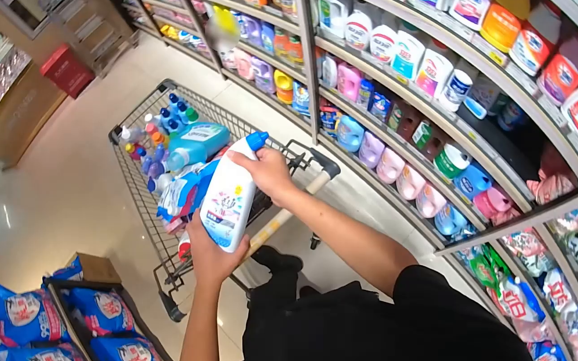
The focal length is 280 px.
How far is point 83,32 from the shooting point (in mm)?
1856

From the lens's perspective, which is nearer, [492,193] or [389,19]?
[389,19]

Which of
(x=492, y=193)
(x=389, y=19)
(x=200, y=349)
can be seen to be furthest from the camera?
(x=492, y=193)

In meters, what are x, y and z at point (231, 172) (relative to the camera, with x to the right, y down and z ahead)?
(-0.104, -0.016, 0.499)

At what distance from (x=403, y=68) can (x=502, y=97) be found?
358mm

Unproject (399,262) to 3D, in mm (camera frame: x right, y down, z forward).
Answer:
(173, 121, 390)

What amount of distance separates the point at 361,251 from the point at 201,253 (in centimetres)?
30.4

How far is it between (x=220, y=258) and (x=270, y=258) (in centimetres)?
93.8

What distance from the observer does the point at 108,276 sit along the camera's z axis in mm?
1396

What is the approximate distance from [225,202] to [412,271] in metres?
0.349

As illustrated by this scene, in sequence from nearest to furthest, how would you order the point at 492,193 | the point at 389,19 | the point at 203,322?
the point at 203,322, the point at 389,19, the point at 492,193

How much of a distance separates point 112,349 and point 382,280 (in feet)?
4.495

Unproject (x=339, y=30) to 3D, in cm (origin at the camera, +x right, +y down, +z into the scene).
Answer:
(19.6, -54.7, 89.4)

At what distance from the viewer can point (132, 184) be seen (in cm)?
86.6

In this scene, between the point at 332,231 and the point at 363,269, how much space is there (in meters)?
0.081

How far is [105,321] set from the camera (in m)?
1.081

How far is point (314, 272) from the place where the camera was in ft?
4.776

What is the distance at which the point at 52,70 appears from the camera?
1.886 meters

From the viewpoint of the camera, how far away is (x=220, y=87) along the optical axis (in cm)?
209.7

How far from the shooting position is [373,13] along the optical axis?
76.1cm

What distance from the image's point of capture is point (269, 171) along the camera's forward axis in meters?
0.477
